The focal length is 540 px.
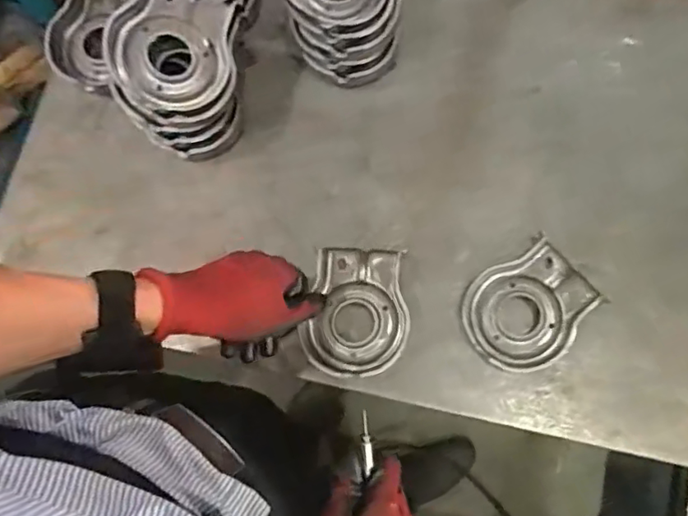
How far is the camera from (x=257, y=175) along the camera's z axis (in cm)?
59.7

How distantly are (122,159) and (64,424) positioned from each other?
1.118ft

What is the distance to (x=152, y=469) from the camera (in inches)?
13.69

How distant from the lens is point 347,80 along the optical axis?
58.8 cm

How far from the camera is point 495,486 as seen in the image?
1.140 m

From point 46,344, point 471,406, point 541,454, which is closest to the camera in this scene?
point 46,344

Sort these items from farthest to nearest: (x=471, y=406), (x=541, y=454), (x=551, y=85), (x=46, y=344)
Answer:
1. (x=541, y=454)
2. (x=551, y=85)
3. (x=471, y=406)
4. (x=46, y=344)

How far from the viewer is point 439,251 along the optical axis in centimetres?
52.7

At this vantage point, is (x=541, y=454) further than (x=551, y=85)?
Yes

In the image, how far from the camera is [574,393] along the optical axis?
47.7 cm

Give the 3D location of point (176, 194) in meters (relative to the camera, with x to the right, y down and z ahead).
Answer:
(-0.171, -0.065, 0.604)

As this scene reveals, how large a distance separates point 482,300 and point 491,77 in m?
0.236

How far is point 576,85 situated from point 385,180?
0.219 metres

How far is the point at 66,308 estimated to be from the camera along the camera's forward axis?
0.371 meters

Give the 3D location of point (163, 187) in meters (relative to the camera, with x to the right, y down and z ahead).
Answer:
(-0.186, -0.072, 0.611)

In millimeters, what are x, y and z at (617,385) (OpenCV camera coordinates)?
(259, 121, 475)

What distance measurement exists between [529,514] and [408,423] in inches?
13.13

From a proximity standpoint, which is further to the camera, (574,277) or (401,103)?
(401,103)

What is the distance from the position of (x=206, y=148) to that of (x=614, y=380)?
46.8cm

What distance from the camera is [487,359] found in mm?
479

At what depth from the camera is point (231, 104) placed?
559mm

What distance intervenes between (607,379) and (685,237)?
0.164m
